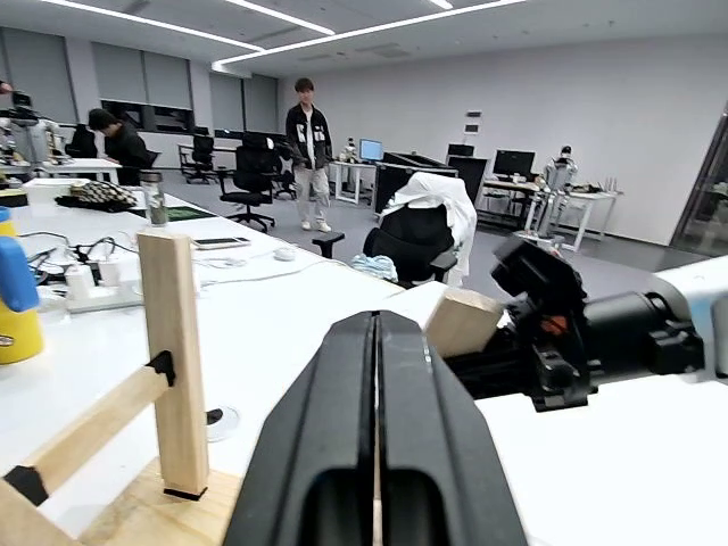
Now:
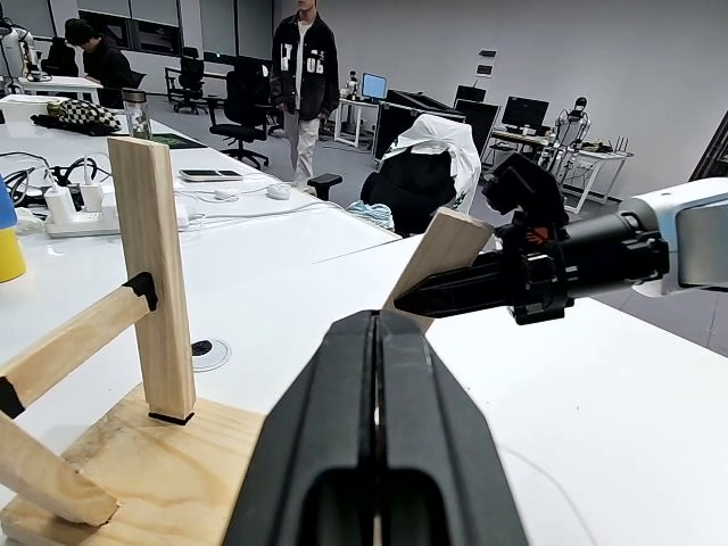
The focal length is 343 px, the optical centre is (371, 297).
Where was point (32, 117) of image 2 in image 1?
[55, 199]
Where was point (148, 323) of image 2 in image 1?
[166, 399]
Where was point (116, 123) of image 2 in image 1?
[133, 200]
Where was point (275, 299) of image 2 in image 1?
[284, 361]
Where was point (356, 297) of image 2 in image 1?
hidden
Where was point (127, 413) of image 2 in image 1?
[143, 490]
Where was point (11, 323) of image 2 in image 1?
[30, 401]
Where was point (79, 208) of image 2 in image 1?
[97, 283]
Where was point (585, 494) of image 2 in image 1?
out of view
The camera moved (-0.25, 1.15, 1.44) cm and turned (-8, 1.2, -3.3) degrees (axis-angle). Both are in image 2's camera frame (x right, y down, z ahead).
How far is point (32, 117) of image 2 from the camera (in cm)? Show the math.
Match in image 1: (55, 199)
Lens distortion: small
With the camera's turn undone = (55, 199) rotated by (8, -1.2, 3.3) degrees = (31, 122)
Shift in y = 122 - 117 = 5 px, too small to triangulate
Depth: about 104.4 cm
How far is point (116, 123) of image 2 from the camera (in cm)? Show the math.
Match in image 1: (133, 200)
Lens distortion: small
With the camera's turn undone = (133, 200) rotated by (8, -1.2, 3.3) degrees = (116, 129)
Shift in y = 129 - 123 = 6 px, too small to triangulate
Depth: about 107.4 cm
